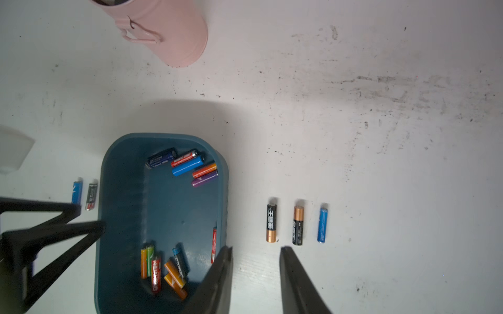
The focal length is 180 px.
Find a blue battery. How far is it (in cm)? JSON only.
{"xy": [194, 162], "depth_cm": 26.3}
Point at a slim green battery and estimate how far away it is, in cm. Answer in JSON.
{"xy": [149, 247], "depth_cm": 27.7}
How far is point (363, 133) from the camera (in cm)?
24.4
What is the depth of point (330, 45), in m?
0.25
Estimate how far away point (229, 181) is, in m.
0.27
